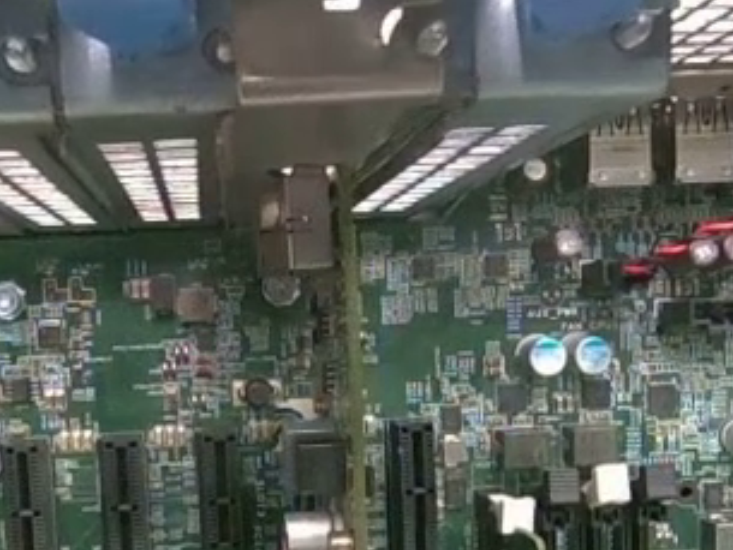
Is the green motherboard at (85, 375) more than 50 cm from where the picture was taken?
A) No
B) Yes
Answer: A
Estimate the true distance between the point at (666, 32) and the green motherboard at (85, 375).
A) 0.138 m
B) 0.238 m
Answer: A
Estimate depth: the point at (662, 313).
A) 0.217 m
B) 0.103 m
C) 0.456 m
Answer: A
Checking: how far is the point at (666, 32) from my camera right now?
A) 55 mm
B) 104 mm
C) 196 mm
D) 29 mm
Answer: B
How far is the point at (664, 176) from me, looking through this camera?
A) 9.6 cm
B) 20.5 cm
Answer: B
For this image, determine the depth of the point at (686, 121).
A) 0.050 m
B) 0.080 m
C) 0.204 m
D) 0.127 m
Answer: C
